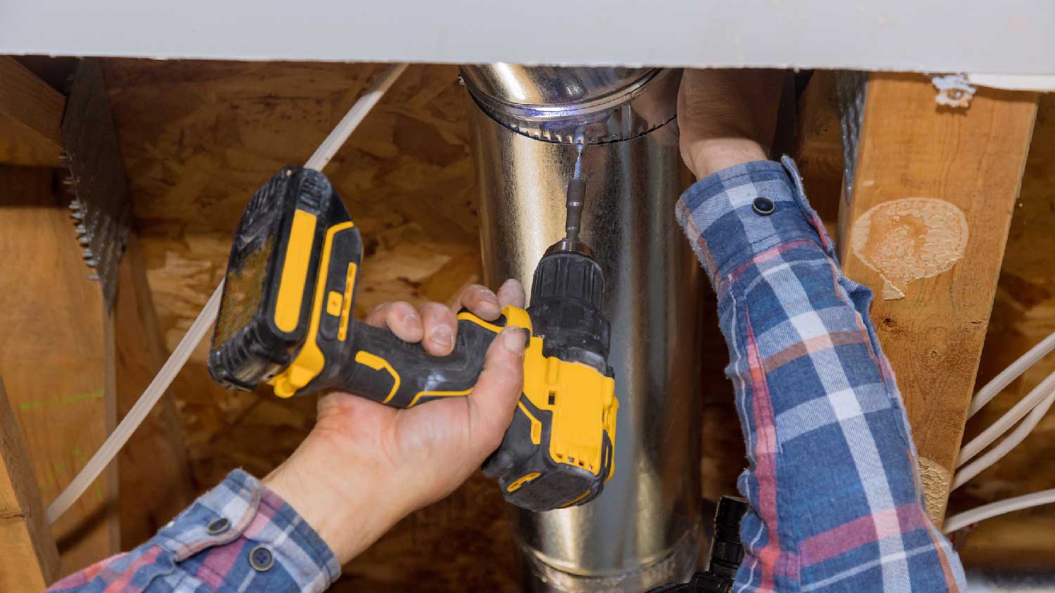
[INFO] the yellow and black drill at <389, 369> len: 20.0 cm
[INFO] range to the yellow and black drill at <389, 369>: 69.0 cm
